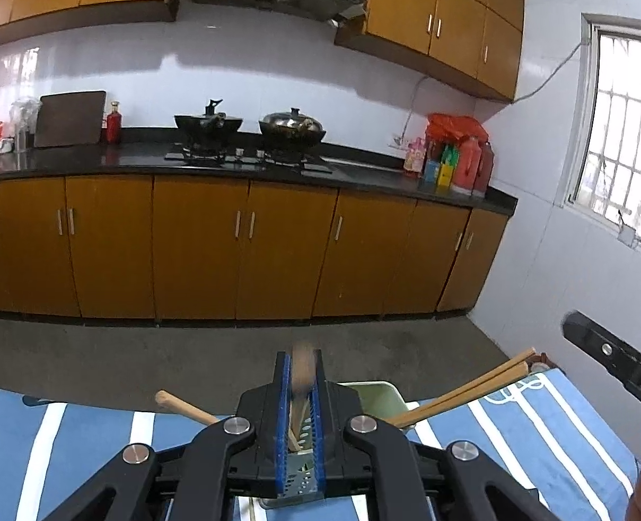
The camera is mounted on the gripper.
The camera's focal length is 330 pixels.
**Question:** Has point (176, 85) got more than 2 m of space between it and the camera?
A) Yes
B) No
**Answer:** B

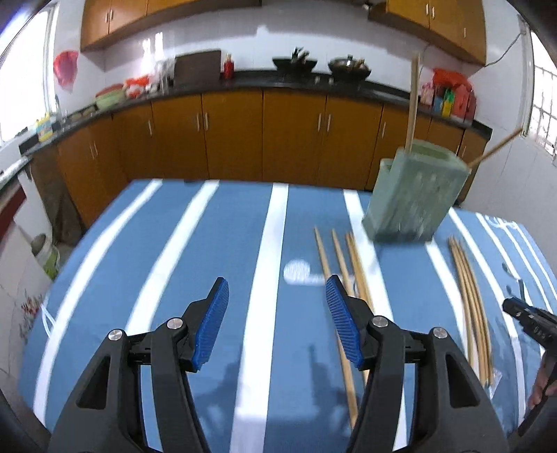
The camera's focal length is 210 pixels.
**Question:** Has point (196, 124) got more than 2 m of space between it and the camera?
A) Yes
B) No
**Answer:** B

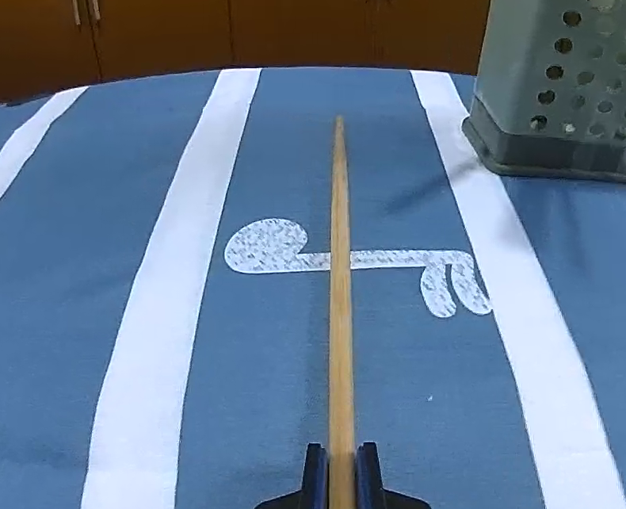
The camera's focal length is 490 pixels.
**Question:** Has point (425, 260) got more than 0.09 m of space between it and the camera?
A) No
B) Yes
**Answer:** B

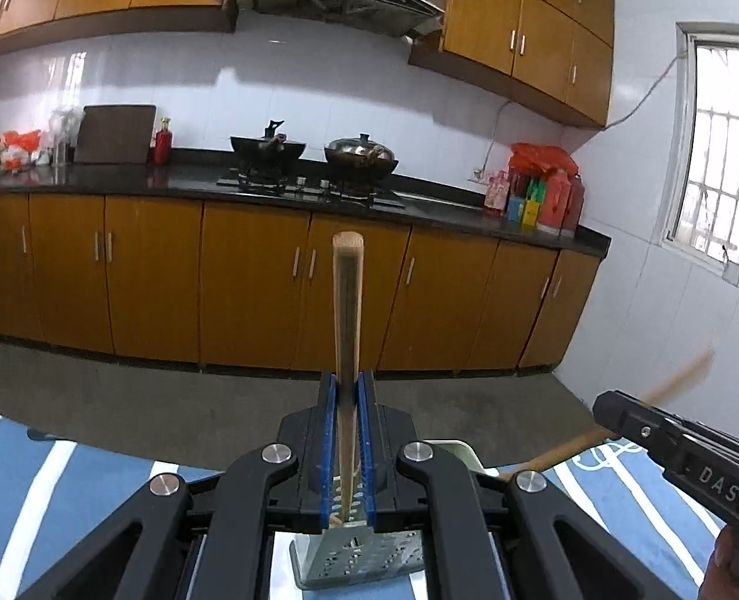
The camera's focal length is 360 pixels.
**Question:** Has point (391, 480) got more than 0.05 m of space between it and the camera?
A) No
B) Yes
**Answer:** B

